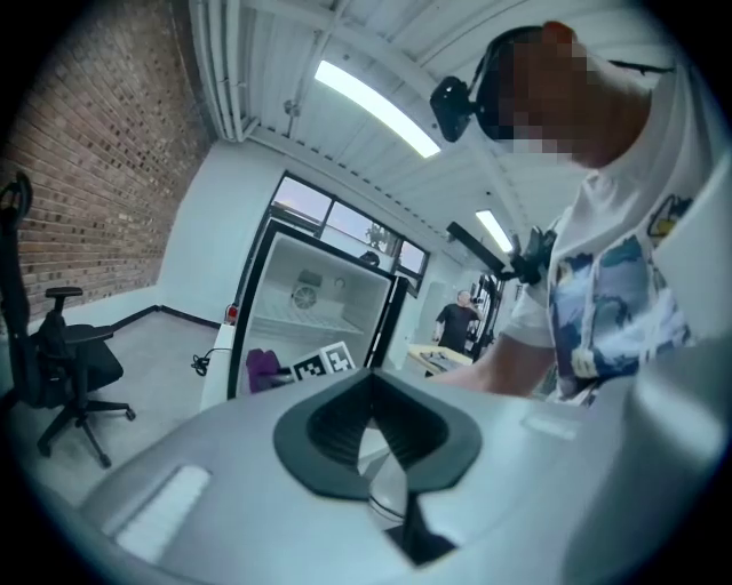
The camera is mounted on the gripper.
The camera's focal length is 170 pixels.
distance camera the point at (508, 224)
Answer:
It's about 2.034 metres away.
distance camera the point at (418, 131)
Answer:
It's about 0.985 metres away.
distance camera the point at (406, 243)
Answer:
It's about 3.427 metres away.
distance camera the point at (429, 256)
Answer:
It's about 3.719 metres away.
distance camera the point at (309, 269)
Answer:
It's about 0.548 metres away.
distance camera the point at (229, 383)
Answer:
It's about 0.301 metres away.
